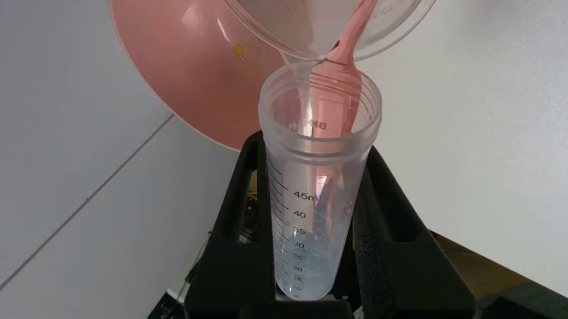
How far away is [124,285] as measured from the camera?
0.505m

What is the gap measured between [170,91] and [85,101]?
98 millimetres

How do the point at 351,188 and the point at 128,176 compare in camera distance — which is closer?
the point at 351,188

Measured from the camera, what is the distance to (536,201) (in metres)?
0.257

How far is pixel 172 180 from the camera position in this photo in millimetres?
507

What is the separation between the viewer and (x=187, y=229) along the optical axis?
0.634 m

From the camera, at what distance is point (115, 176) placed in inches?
15.30

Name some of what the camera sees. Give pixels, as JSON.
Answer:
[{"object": "slim clear graduated tube", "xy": [315, 175]}]

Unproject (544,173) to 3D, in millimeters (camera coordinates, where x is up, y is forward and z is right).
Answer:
(-10, 235, 186)

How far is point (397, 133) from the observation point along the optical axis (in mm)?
279

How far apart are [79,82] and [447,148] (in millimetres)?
322

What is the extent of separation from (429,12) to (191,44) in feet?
0.585

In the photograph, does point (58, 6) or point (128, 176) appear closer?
point (58, 6)

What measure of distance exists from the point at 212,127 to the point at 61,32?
14.0cm

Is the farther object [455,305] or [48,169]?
[48,169]

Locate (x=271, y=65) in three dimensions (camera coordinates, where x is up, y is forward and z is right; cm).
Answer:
(7.8, 27.3, -1.1)

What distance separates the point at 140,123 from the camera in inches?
15.27

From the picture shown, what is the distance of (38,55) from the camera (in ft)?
0.819
